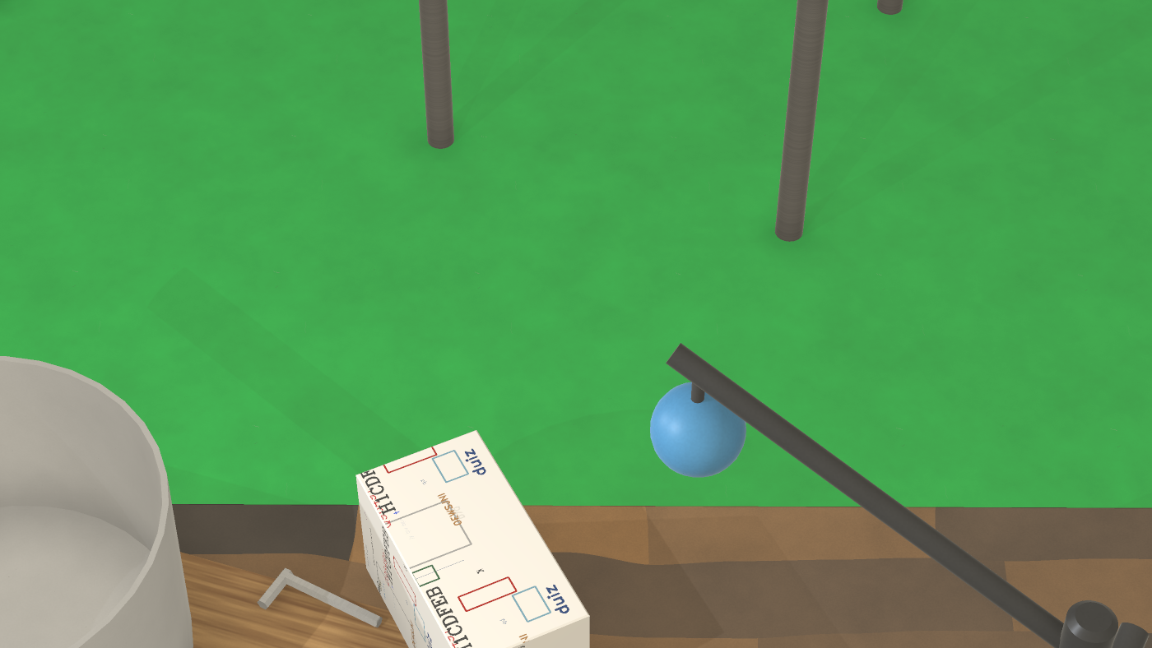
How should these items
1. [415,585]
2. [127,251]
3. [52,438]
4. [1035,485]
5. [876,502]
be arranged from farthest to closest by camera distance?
[127,251]
[1035,485]
[52,438]
[415,585]
[876,502]

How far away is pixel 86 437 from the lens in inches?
43.45

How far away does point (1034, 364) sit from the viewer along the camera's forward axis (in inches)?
82.70

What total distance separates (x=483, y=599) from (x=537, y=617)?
27mm

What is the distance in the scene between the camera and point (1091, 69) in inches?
94.12

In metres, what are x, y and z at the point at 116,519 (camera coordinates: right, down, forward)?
(-0.238, 0.101, 1.144)

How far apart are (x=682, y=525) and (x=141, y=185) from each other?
4.070 feet

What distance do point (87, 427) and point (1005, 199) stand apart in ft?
4.440

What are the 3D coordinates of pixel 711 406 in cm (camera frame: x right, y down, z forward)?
(3.7, 2.2, 59.8)

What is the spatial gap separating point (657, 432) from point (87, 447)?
1.884 ft

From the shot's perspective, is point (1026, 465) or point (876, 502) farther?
point (1026, 465)

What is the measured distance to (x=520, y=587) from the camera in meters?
1.033

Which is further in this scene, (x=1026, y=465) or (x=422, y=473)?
(x=1026, y=465)

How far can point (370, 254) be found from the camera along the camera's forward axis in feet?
7.210

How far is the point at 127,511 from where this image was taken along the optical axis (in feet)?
3.706

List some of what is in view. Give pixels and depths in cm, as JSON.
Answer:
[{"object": "ball", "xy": [695, 433], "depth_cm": 59.6}]

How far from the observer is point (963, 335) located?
6.975ft

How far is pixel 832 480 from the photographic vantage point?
0.589m
